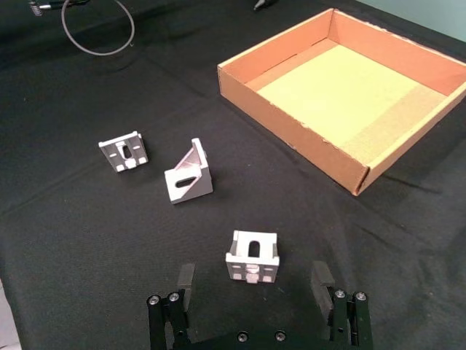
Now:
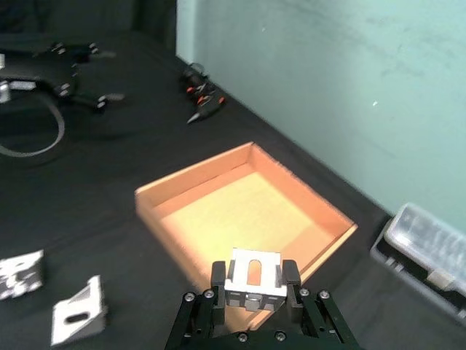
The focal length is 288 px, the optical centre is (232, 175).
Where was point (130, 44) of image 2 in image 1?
out of view
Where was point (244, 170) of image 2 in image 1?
[326, 44]
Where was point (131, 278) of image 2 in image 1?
[228, 149]
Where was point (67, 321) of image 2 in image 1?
[177, 185]
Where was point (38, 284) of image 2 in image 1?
[145, 159]
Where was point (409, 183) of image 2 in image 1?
out of view
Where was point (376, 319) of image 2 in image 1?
out of view
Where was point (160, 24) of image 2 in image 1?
out of view
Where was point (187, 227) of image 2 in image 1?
[275, 101]
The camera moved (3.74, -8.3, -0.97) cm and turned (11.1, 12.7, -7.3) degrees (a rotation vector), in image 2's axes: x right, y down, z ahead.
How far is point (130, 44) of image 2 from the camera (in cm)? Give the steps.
In image 1: out of view, so can't triangulate
Estimated depth ≈ 73.9 cm
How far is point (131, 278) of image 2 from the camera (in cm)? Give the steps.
In image 1: (228, 149)
Lens distortion: small
Without the rotation = (228, 149) rotated by (-11.1, -12.7, 7.3) degrees = (163, 201)
Parallax in y = 201 − 278 = -77 px
Pixels from centre = 201 − 175 = 26 px
Depth = (focal length × move down − pixels from centre × move ahead) / parallax = (288 × (-8.3) − 26 × (-0.97)) / (-77) = (-2390.4 − (-25.22)) / (-77) = -2365.18 / (-77) = 30.7 cm
